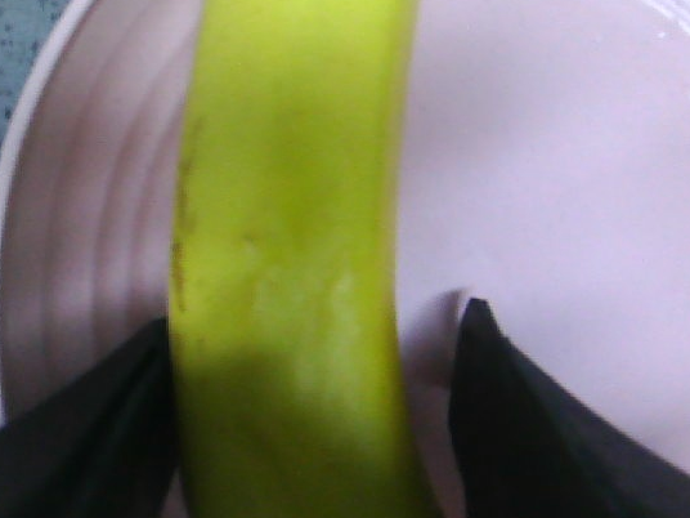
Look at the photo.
**Question:** Does the point at (524, 331) lie farther from the camera than the banana near (296, 273)? Return a boolean.
**Answer:** True

**Question:** From the camera, how far is the point at (500, 308)? Roughly is fine.
**Answer:** I'd estimate 14cm.

**Question:** Which is further into the scene, the point at (75, 137) or the point at (615, 470)?
**Answer:** The point at (75, 137) lies farther out.

